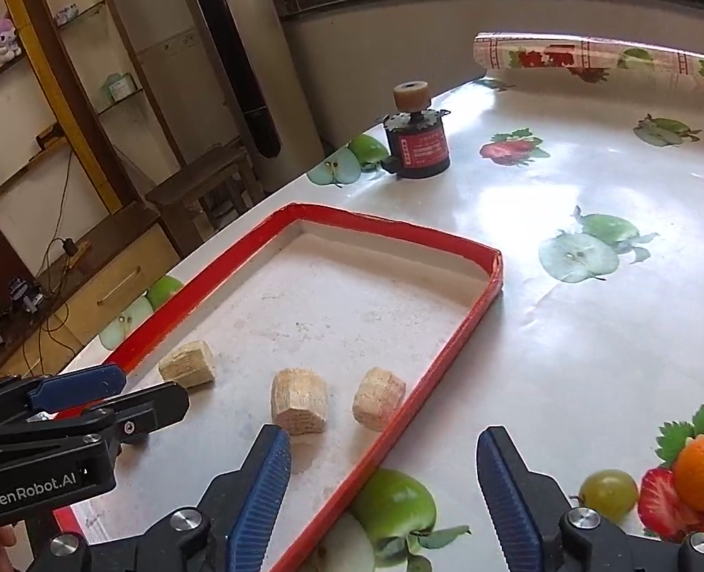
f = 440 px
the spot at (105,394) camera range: 21.3 centimeters
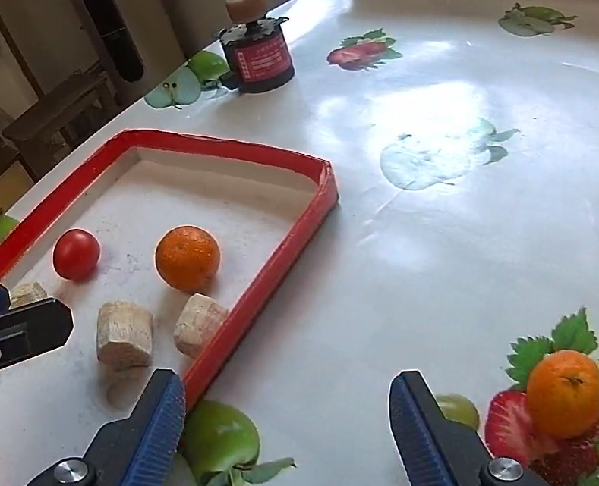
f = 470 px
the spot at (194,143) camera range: 33.1 centimeters
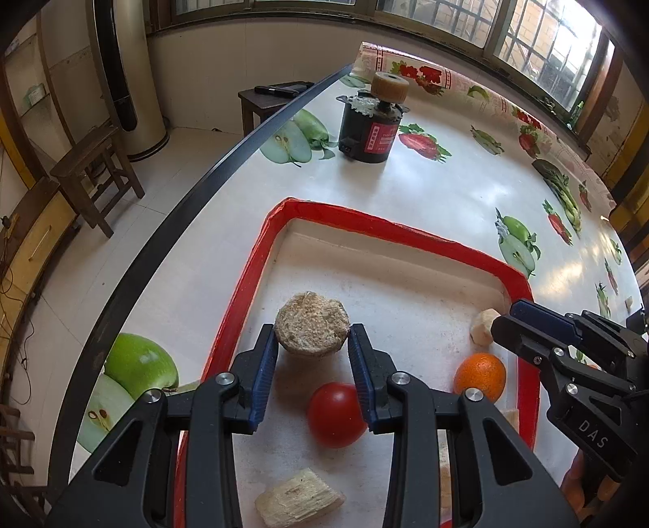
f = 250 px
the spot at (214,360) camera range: 10.1 centimeters
